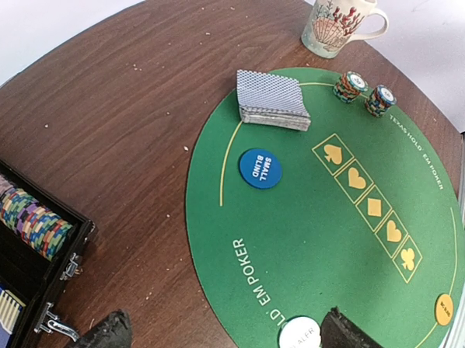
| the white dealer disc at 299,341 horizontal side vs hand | Right. |
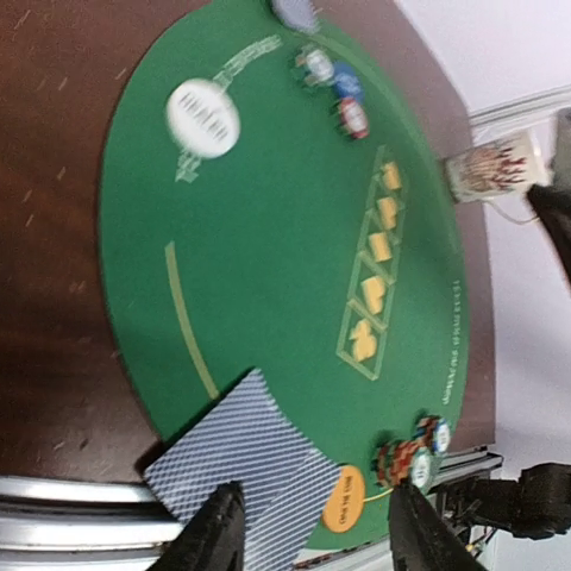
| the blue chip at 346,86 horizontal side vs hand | Right. |
